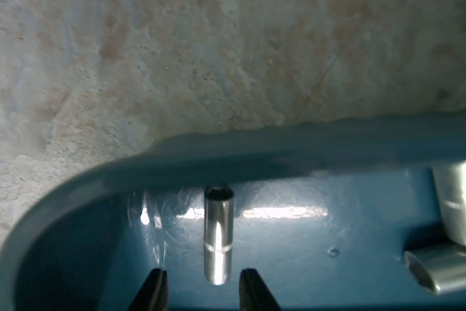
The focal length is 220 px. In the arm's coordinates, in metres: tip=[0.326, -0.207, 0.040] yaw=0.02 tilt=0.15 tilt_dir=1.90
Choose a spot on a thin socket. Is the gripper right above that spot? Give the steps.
Thin socket: at (218, 195)
Where the gripper would land: (205, 246)
Gap right in the picture ≈ 0.007 m
Gap up in the picture ≈ 0.027 m
Picture right, in the arm's axes = (cos(yaw), sin(yaw)) = (cos(0.02), sin(0.02)) = (1.000, 0.020)
Picture up, in the arm's axes = (-sin(yaw), cos(yaw)) = (-0.020, 1.000)
Move = gap right × picture right + gap up × picture up = 0.007 × (1.000, 0.020) + 0.027 × (-0.020, 1.000) = (0.006, 0.027) m
Target = tip + move = (0.326, -0.207) + (0.006, 0.027) = (0.332, -0.180) m
Distance to move = √(0.006² + 0.027²) = 0.028 m
Lined up (within 0.02 m)? 0.028 ≥ 0.02, so no
